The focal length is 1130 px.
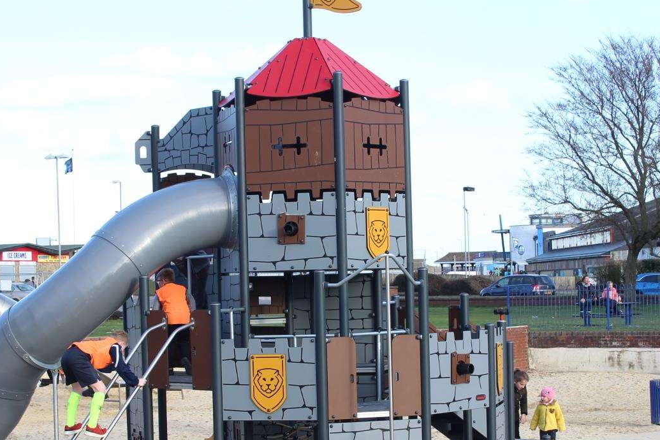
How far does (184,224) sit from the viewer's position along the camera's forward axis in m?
11.9

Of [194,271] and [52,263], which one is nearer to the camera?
[194,271]

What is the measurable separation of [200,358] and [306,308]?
5.54 feet

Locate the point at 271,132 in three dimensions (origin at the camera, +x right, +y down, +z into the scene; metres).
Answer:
(-0.63, -0.93, 12.18)

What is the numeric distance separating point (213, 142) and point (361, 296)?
2.54 metres

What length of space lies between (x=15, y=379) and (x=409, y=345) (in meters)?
4.17

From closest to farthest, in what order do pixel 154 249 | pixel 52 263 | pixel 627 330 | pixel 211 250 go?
1. pixel 154 249
2. pixel 211 250
3. pixel 627 330
4. pixel 52 263

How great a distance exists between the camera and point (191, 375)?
40.4 ft

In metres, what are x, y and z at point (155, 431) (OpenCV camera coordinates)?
(-3.23, 3.92, 20.74)

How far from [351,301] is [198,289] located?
2241 millimetres

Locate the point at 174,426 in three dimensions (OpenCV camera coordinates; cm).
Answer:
(-311, 412, 2233)

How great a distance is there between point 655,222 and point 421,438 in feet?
107

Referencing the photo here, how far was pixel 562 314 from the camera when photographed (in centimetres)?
3383

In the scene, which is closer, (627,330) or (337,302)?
(337,302)

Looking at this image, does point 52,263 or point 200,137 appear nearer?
point 200,137

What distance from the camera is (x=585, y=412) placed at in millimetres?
23566

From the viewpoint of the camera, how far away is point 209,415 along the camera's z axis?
77.1 ft

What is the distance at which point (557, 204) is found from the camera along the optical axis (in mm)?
43917

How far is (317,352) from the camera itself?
11372mm

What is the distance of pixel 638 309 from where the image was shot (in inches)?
1290

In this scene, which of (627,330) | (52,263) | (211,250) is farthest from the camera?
(52,263)

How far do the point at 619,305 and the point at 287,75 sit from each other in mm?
22728

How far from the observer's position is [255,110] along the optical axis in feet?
40.0
